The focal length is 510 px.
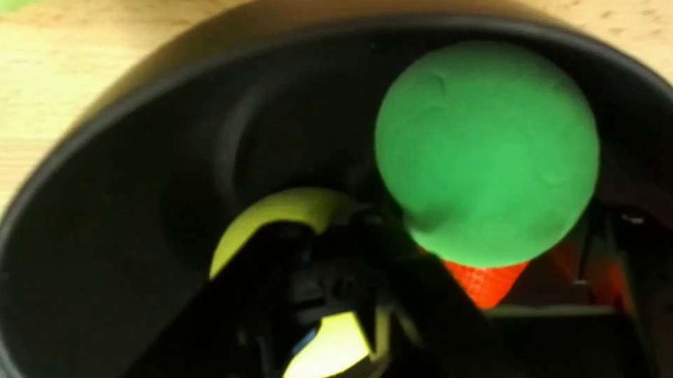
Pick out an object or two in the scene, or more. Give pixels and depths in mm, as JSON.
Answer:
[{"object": "green ball", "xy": [485, 149], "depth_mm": 117}]

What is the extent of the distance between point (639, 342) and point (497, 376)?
0.03 metres

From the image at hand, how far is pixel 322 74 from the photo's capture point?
0.510ft

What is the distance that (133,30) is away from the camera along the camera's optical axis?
0.15 m

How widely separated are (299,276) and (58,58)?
4.06 inches

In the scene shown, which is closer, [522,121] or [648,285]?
[648,285]

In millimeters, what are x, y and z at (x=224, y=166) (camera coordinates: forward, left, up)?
(180, 38, 8)

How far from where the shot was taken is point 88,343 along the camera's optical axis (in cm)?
15.2

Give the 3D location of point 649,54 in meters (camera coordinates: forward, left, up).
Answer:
(0.147, -0.095, 0.041)

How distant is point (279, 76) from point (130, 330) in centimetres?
9.1

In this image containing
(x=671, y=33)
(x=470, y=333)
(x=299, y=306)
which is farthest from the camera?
(x=671, y=33)

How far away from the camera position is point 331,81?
158 millimetres

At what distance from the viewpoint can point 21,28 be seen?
150 millimetres

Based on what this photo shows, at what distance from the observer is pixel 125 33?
0.495 feet

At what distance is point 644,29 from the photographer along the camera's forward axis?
141mm

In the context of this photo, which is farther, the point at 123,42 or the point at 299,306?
the point at 123,42

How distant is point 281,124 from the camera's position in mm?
170

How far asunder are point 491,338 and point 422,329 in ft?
0.04
